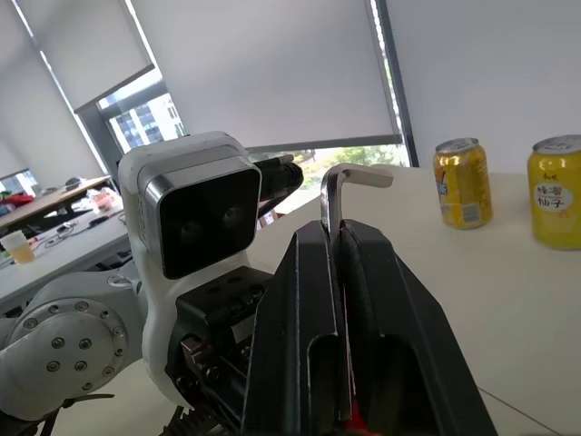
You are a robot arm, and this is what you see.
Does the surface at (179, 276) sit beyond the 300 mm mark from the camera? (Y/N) N
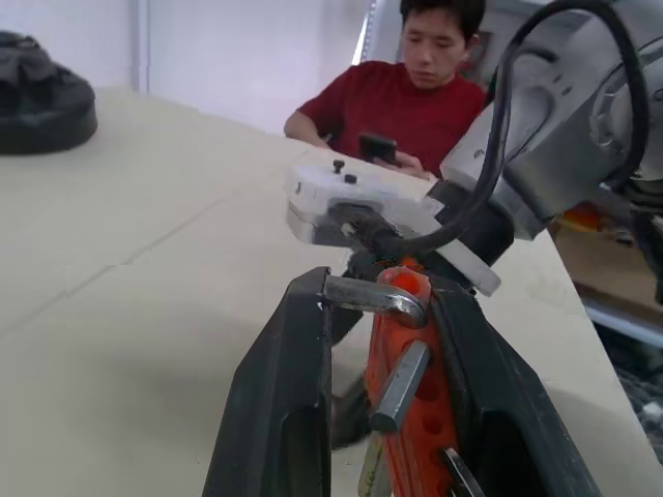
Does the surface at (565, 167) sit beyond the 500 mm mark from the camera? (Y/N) N
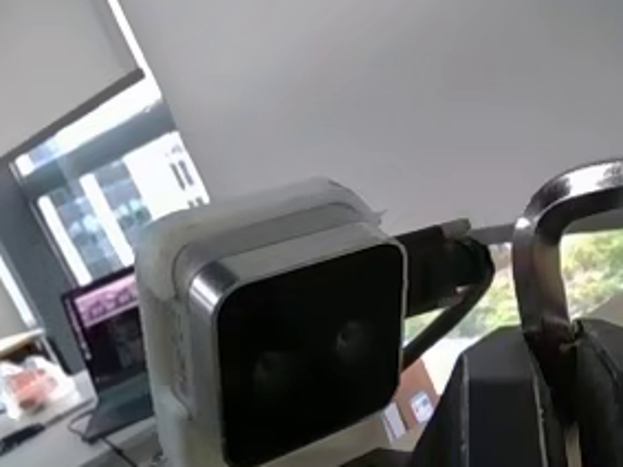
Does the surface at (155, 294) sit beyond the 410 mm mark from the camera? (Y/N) N
